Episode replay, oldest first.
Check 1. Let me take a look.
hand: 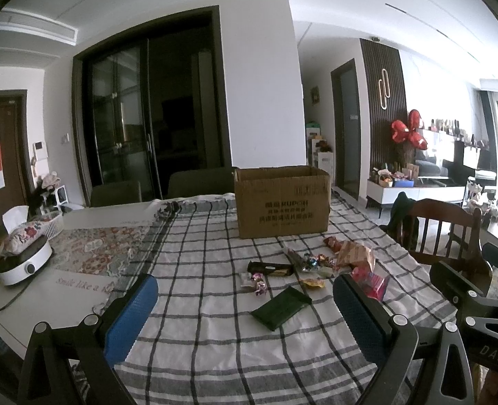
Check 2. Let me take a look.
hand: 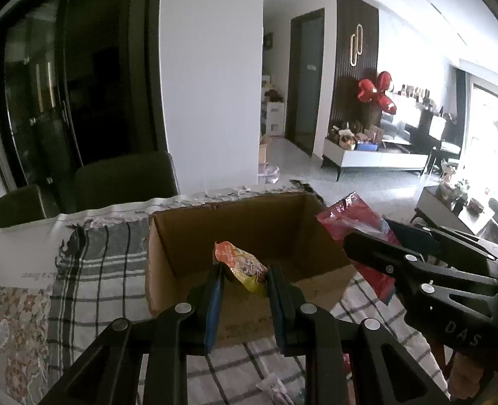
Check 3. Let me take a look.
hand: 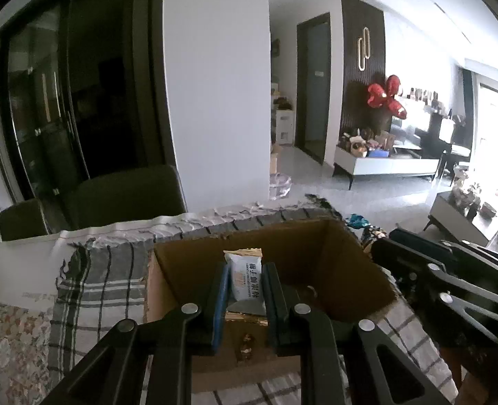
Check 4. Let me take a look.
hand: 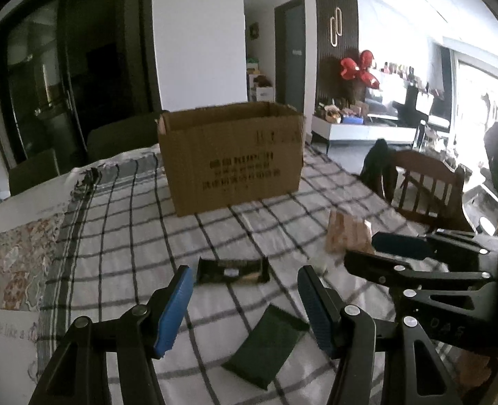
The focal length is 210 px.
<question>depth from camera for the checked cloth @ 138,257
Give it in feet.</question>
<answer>0.9</answer>
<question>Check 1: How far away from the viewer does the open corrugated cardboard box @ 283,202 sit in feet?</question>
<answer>1.6</answer>
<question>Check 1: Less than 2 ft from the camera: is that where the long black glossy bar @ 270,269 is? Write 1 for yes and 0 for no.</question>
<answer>1</answer>
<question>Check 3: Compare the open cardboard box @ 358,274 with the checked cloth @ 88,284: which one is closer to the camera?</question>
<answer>open cardboard box</answer>
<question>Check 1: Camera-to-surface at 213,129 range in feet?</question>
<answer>5.7</answer>
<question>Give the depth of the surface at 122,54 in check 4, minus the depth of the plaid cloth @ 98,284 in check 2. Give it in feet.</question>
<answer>2.4</answer>
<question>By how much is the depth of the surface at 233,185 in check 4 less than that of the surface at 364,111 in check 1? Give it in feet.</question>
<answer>6.4</answer>
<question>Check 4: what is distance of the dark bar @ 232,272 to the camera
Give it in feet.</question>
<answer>0.8</answer>
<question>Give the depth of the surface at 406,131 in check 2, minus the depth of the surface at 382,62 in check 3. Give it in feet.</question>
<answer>2.5</answer>
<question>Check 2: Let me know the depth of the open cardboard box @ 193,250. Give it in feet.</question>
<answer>1.0</answer>
